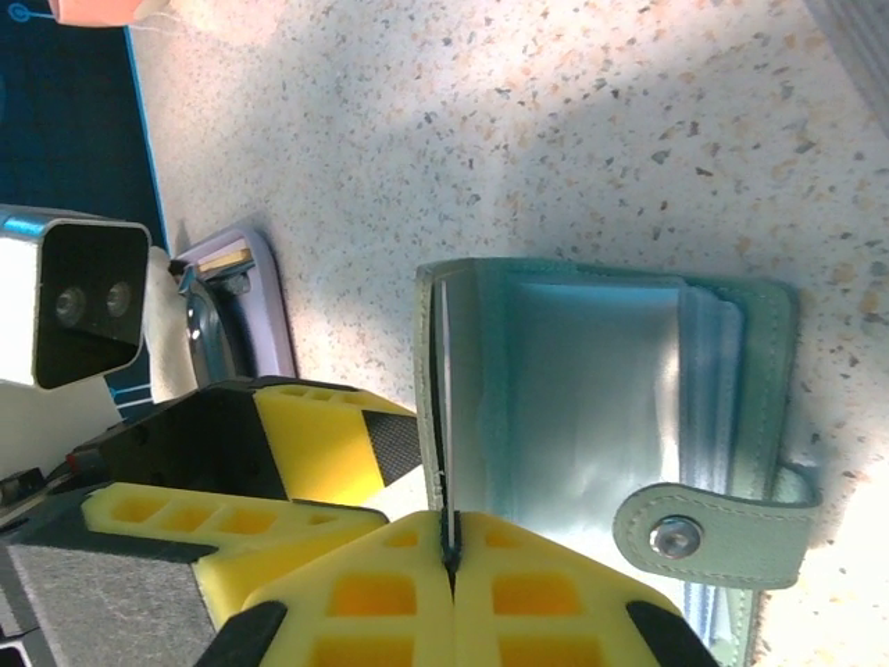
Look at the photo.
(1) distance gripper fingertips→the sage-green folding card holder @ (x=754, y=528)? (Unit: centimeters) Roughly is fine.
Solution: I'd put it at 7 cm.
